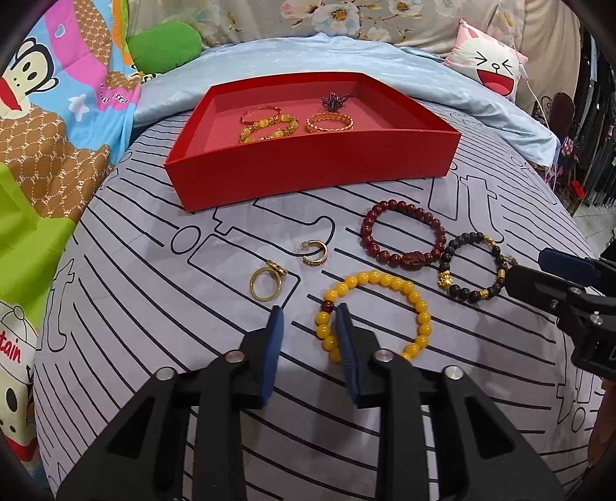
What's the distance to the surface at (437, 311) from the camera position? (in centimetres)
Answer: About 12.6 centimetres from the camera.
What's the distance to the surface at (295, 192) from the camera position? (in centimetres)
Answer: About 18.4 centimetres from the camera.
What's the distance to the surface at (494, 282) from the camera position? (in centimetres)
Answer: About 13.4 centimetres from the camera.
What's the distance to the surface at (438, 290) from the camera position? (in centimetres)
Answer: About 13.4 centimetres from the camera.
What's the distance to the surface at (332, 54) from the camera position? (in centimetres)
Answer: About 48.2 centimetres from the camera.
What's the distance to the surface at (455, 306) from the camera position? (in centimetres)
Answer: About 12.7 centimetres from the camera.
